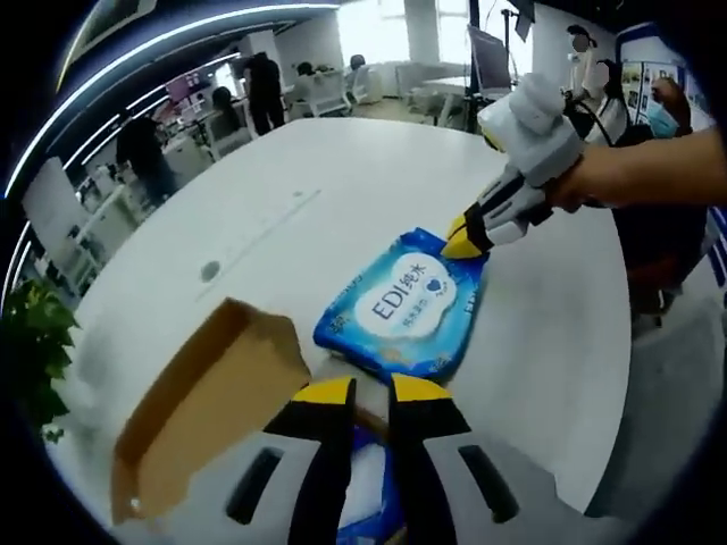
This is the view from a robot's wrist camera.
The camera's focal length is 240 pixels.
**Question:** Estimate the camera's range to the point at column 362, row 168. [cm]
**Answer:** 46.1cm

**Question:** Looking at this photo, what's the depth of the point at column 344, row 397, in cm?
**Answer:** 8.4cm

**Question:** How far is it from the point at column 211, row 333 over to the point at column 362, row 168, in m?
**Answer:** 0.404m

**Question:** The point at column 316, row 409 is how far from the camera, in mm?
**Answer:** 75mm

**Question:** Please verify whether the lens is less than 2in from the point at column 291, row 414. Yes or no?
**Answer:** No

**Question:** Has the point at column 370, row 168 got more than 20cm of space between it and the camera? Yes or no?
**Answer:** Yes

